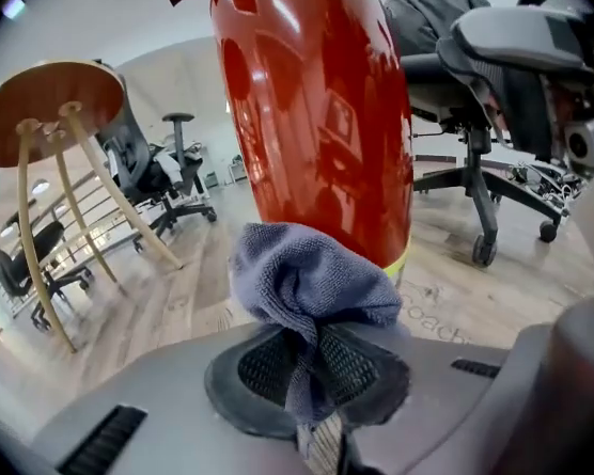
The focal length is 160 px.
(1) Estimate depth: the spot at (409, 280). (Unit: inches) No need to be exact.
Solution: 11
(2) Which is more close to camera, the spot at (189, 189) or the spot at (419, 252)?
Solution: spot at (419, 252)
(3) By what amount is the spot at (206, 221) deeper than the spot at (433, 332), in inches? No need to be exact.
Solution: 36
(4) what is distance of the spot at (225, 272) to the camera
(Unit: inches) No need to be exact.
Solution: 18
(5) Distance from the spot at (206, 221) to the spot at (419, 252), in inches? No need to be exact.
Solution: 49
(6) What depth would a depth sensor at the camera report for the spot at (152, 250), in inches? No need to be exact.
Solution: 32
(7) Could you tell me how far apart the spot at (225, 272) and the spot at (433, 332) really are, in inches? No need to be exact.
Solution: 20
